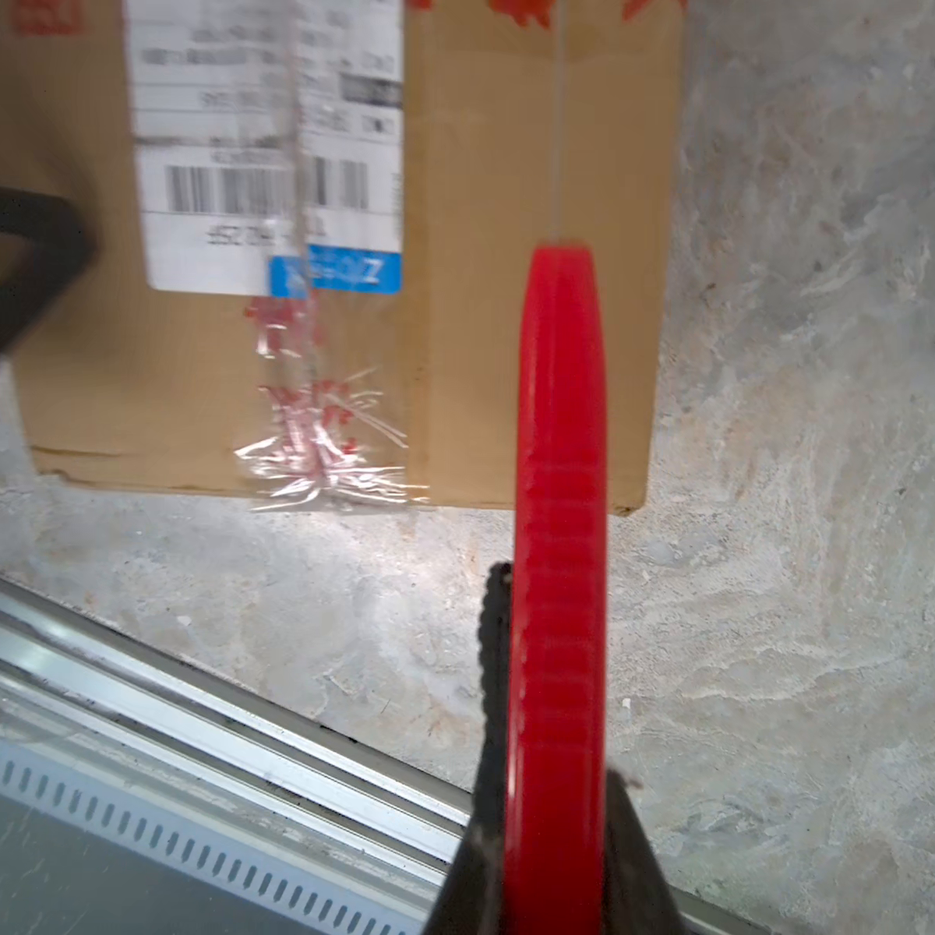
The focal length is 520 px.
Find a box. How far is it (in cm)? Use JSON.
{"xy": [135, 365], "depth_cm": 16.1}
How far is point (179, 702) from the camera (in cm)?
33.2
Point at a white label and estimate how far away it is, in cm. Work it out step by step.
Location: (219, 99)
Edge pixels: (135, 147), (401, 147)
Apparent size = 401 − 135 = 266 px
Physical size ≈ 7.5 cm
Depth = focal length × physical size ÷ apparent size = 520 × 7.5 ÷ 266 = 14.7 cm
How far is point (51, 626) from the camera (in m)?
0.320
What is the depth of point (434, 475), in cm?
16.5
